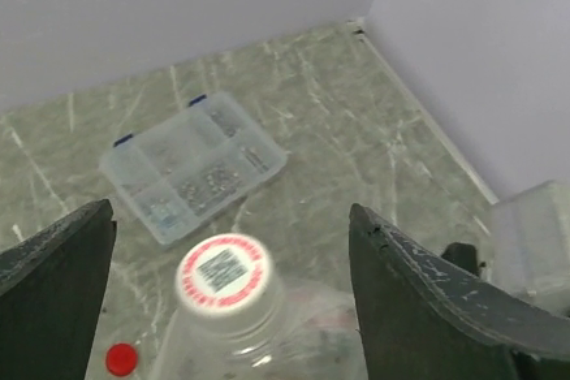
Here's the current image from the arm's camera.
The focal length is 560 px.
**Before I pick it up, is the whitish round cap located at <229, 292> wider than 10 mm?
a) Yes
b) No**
a)

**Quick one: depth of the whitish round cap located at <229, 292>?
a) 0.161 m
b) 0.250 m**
a)

